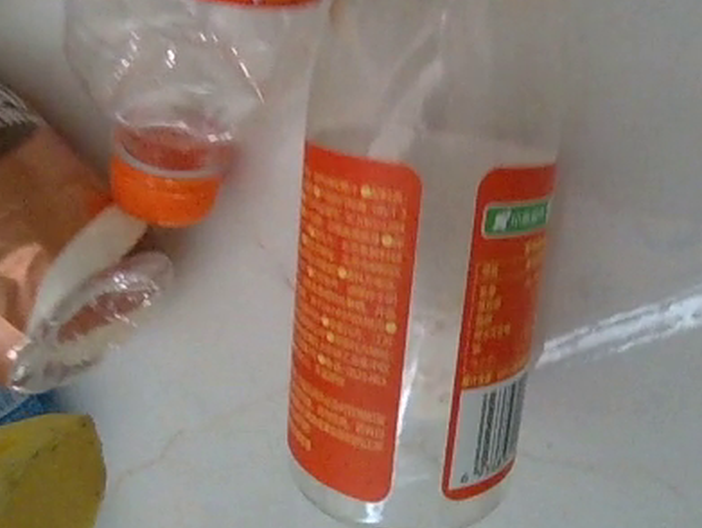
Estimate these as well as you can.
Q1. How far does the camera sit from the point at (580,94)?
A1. 16.9 centimetres

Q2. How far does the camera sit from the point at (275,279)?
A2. 22.2 centimetres

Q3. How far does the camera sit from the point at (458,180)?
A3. 13.7 centimetres

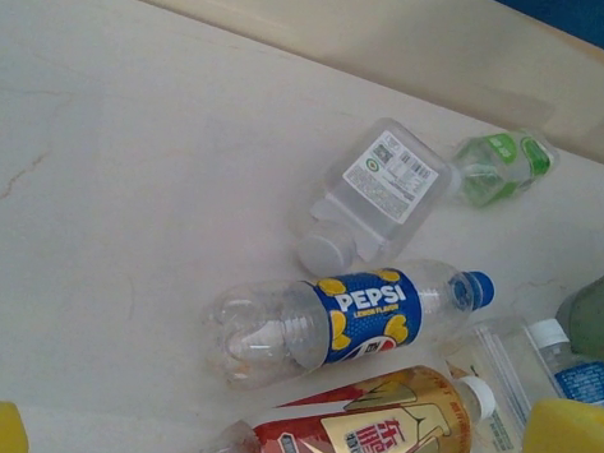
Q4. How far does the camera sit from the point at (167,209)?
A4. 36.8 centimetres

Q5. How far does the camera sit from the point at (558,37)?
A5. 55.2 centimetres

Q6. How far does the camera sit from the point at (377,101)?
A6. 56.0 centimetres

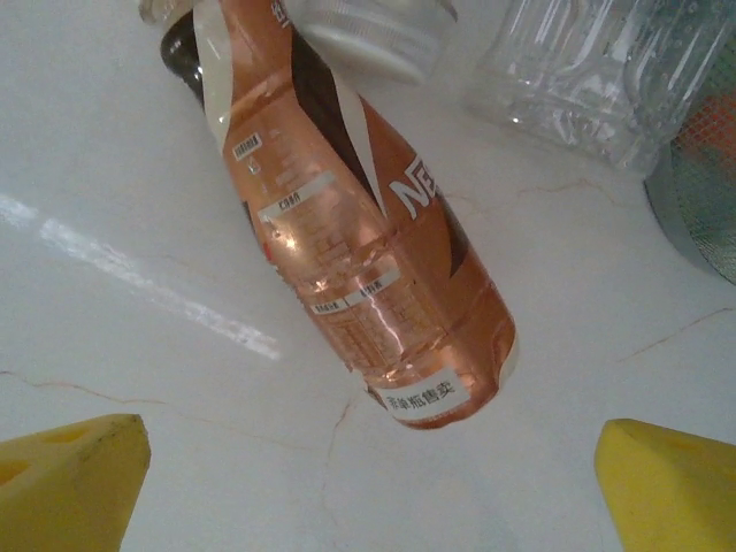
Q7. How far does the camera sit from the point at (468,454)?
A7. 23.3 centimetres

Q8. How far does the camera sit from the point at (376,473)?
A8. 22.4 centimetres

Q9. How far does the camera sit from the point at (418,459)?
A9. 22.6 centimetres

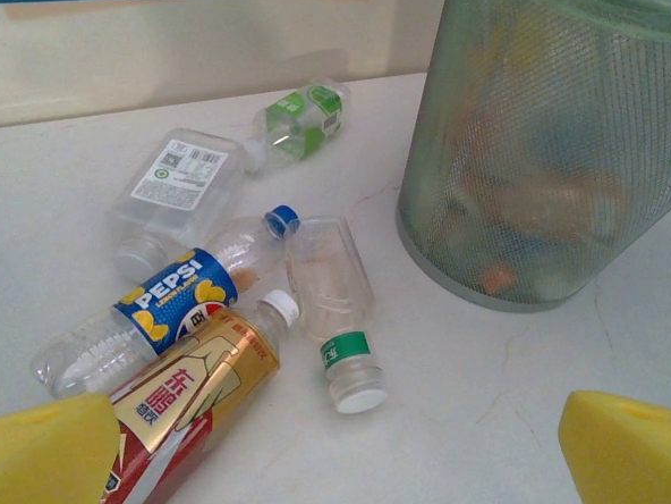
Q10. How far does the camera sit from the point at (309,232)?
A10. 39.1 centimetres

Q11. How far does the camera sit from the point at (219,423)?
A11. 28.1 centimetres

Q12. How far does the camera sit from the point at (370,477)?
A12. 31.5 centimetres

